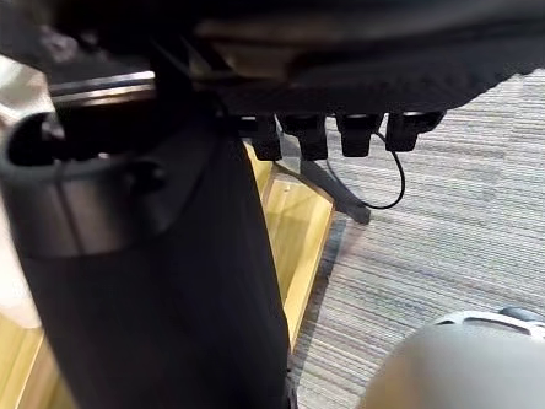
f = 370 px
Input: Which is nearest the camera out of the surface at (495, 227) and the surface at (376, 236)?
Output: the surface at (495, 227)
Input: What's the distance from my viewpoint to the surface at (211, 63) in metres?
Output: 0.053 m
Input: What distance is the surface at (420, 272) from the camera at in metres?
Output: 0.541 m
